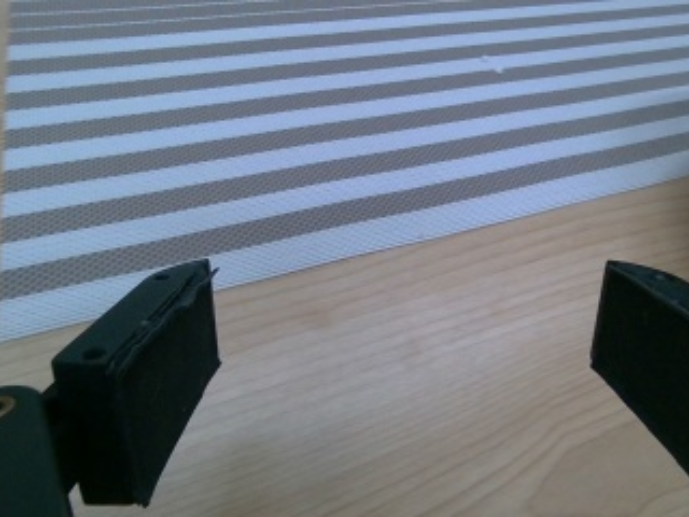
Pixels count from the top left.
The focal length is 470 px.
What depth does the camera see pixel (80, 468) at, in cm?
Roughly 6.7cm.
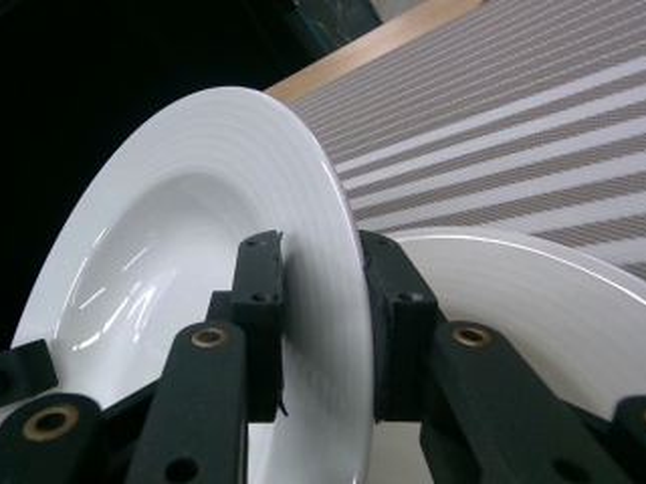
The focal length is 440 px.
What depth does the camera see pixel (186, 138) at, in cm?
Roughly 16.7cm.
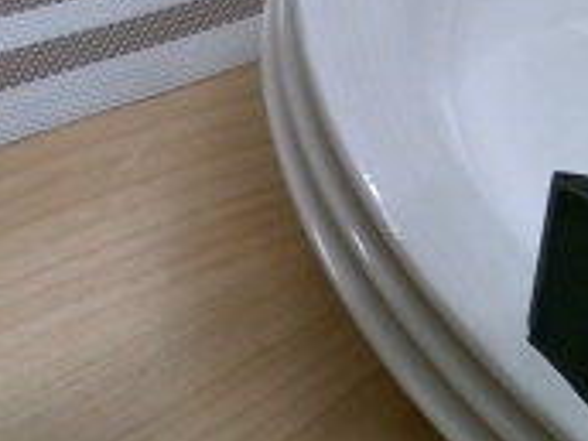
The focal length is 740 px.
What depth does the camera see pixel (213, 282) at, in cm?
Roughly 16.6cm.
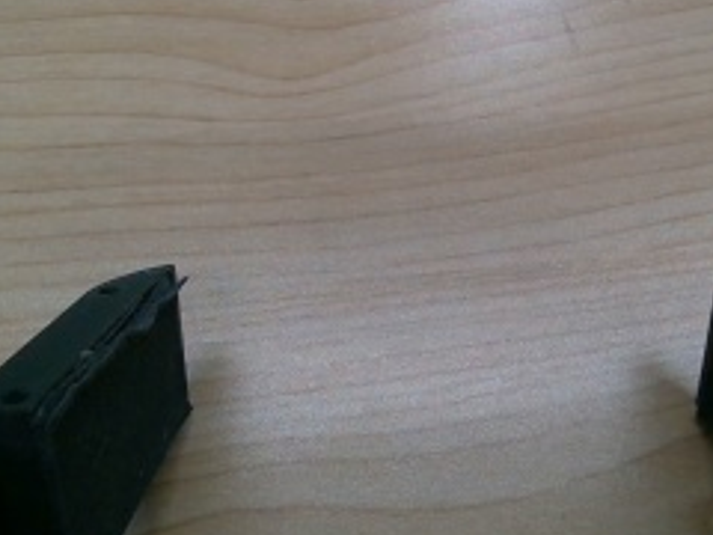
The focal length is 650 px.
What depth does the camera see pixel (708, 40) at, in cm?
Roughly 13.5cm.
